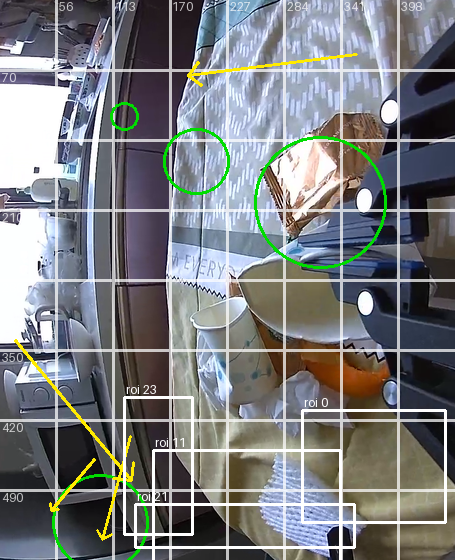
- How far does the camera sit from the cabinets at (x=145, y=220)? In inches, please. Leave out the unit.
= 25.9
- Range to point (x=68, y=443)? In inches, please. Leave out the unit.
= 26.2
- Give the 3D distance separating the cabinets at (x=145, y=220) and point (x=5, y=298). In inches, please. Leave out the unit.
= 33.8
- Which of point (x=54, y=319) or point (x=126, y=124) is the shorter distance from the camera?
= point (x=126, y=124)
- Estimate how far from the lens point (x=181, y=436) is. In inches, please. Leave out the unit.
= 17.9
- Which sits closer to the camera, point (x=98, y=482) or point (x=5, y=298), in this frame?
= point (x=98, y=482)
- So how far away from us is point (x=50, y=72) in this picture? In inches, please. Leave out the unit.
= 40.6
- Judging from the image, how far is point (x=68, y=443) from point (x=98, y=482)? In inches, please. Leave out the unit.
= 7.4
